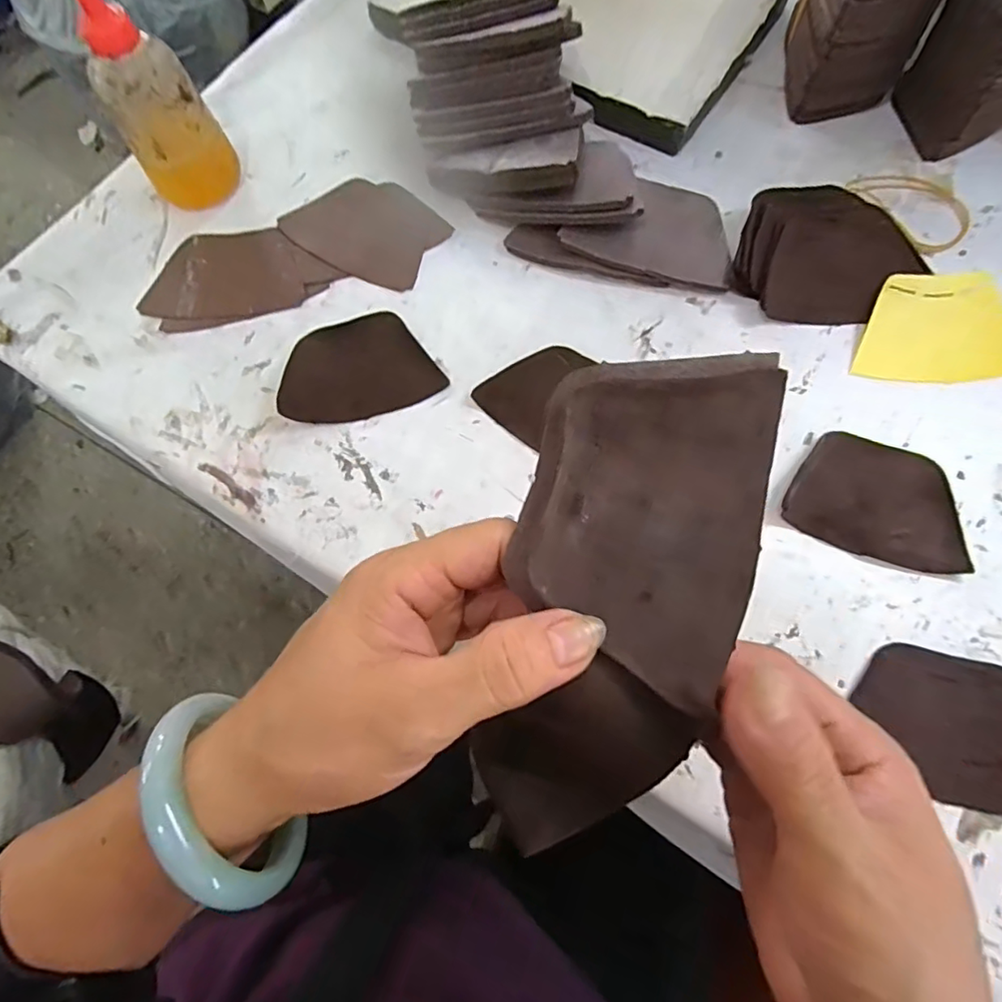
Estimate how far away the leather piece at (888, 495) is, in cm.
32.8
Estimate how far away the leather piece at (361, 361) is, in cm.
37.4
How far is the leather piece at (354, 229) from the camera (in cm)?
42.4
